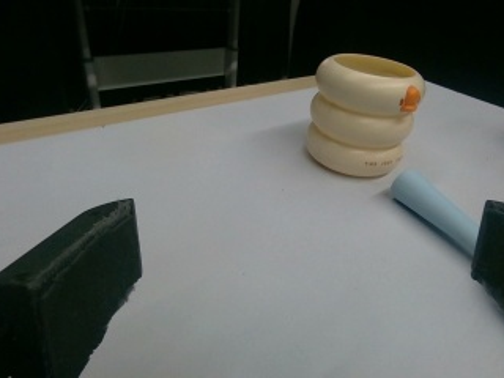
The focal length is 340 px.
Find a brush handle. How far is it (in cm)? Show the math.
Pixel: (416, 192)
Endpoints: (430, 222), (448, 198)
Apparent span = √((448 − 430)² + (222 − 198)²) = 30 px
True span ≈ 2.5 cm
Depth = focal length × true span ÷ apparent span = 340 × 2.5 ÷ 30 = 28.3 cm
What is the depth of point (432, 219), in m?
0.281
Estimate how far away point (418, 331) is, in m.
0.207
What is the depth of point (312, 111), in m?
0.340
